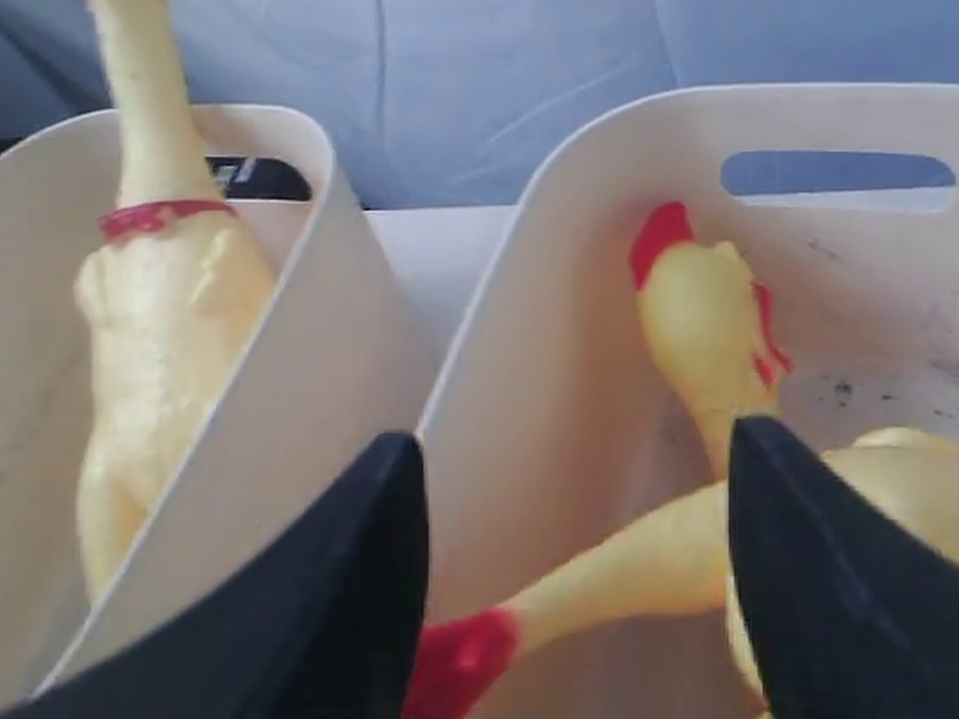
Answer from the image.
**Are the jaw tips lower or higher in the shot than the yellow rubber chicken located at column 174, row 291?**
lower

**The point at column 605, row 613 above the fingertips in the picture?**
no

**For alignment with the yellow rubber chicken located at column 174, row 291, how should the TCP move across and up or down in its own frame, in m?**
left 0.15, then down 0.05

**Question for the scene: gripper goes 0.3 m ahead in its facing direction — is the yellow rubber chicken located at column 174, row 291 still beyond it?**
no

